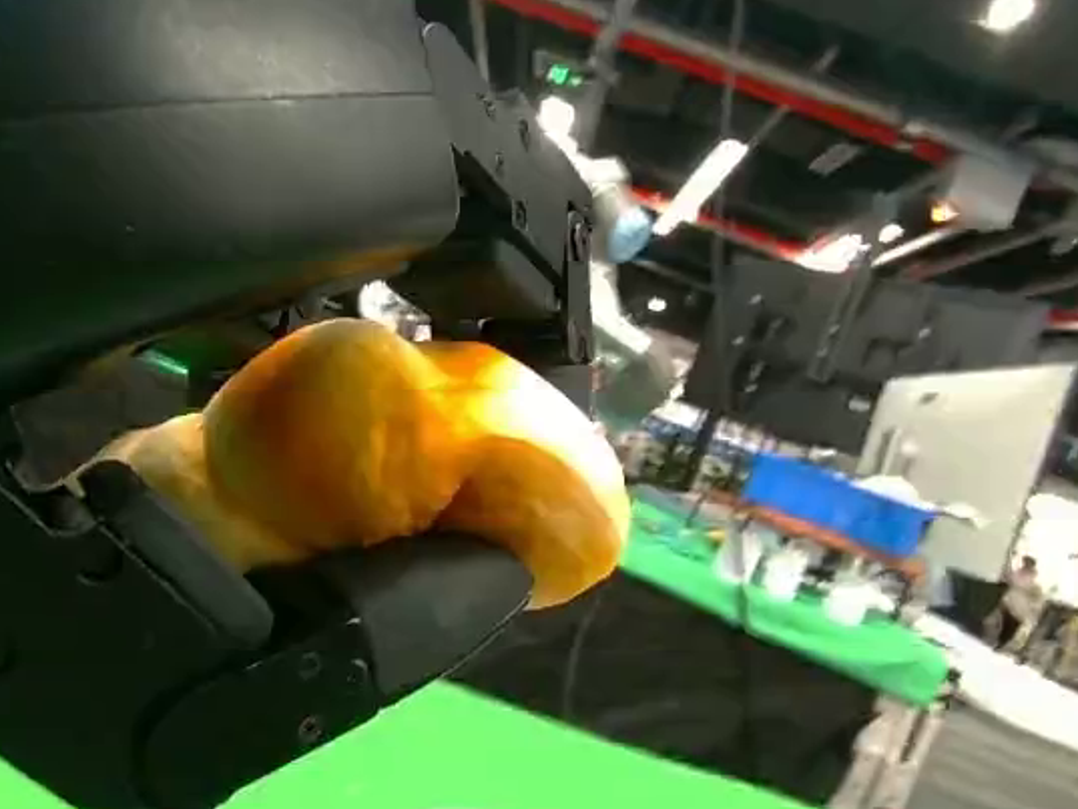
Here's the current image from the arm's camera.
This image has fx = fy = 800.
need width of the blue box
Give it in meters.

0.072 m

